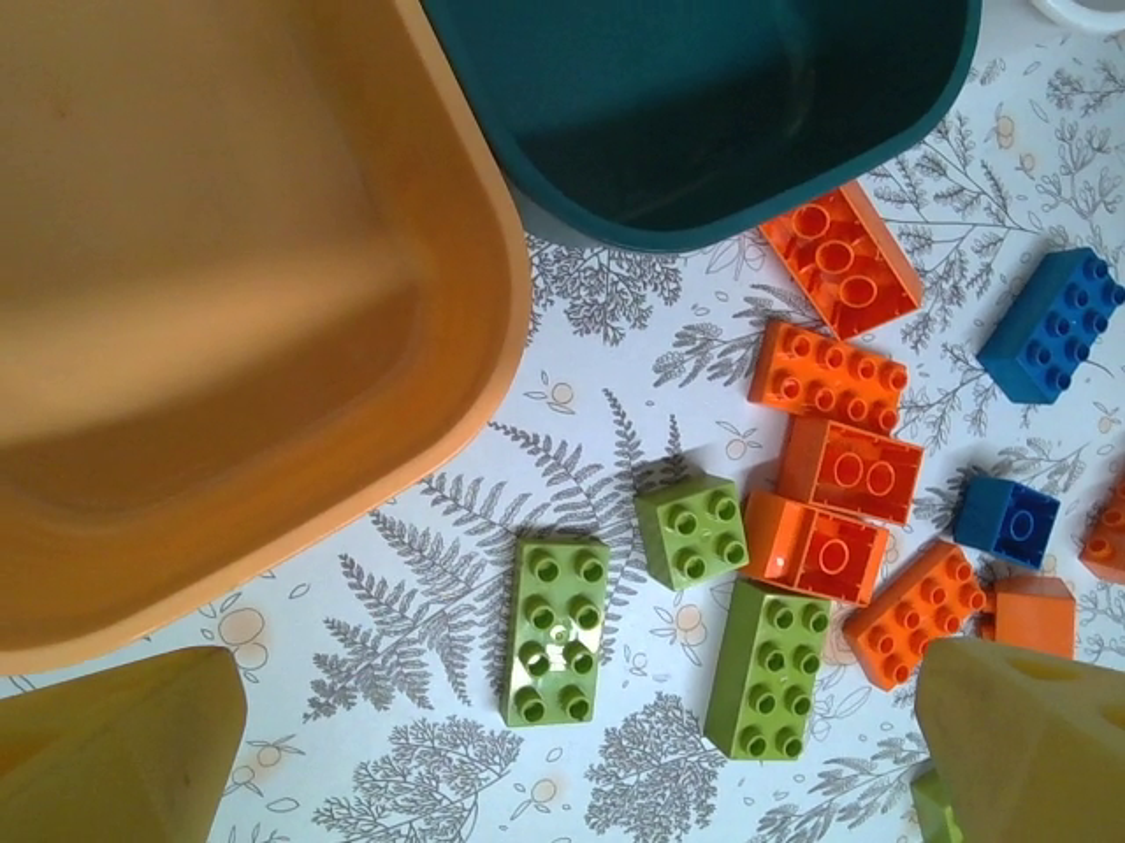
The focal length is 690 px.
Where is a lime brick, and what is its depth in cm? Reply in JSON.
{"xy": [559, 575], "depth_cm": 22.7}
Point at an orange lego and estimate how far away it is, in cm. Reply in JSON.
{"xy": [834, 244], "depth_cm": 24.6}
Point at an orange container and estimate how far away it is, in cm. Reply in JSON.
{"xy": [268, 290], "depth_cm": 20.1}
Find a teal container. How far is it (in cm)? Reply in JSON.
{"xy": [661, 123], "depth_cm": 23.8}
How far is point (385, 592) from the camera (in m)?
0.223
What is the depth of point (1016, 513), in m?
0.286
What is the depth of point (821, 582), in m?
0.257
